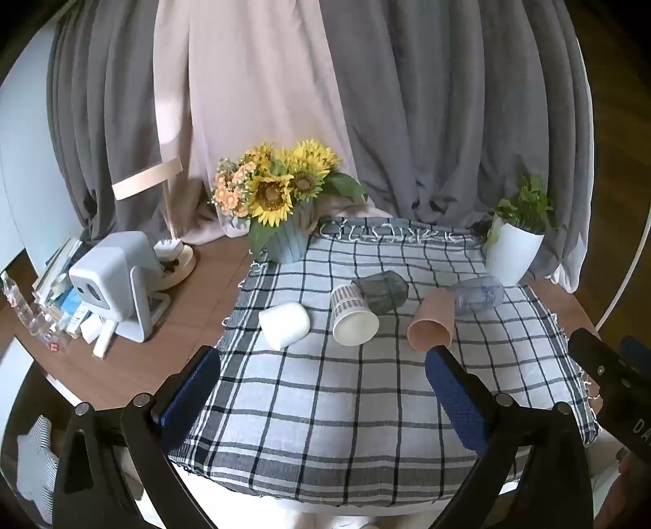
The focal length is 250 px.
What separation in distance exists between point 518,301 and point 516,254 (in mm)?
108

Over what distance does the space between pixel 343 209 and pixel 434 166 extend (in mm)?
272

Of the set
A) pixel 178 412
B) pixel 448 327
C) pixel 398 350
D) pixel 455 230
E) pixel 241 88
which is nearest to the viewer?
pixel 178 412

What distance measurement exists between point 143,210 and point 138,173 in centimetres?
39.9

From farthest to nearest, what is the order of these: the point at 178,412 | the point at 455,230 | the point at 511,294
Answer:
1. the point at 455,230
2. the point at 511,294
3. the point at 178,412

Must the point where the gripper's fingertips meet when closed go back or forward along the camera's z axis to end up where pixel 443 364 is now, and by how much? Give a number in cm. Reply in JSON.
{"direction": "back", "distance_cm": 4.3}

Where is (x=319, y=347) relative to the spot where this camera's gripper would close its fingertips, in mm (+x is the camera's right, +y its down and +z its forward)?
(-4, 81, 265)

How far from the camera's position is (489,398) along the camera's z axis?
63mm

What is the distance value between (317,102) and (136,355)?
648 mm

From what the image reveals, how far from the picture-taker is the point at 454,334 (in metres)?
0.40

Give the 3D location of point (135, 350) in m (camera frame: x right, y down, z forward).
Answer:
(-0.369, 0.147, 0.375)

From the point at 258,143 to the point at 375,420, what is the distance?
60.1 centimetres

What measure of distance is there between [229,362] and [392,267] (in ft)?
1.30

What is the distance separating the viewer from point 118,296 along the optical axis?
0.33 meters

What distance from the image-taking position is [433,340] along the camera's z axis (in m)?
0.37

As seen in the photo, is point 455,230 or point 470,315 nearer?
point 470,315

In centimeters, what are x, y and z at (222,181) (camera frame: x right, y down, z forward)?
(-18.0, -17.0, 40.3)

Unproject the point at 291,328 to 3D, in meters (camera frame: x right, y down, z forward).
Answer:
(-0.048, 0.081, 0.377)

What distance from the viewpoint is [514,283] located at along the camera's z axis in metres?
0.49

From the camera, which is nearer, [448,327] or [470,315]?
[448,327]

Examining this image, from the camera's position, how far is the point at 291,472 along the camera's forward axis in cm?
23.5

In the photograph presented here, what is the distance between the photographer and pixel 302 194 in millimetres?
416

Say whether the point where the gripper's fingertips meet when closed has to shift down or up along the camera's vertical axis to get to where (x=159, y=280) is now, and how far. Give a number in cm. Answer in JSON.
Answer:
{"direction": "up", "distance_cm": 2.6}

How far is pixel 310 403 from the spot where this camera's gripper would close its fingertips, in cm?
23.5

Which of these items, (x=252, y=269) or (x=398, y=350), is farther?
(x=252, y=269)

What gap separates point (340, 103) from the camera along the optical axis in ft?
1.72

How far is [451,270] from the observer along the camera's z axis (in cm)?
54.3
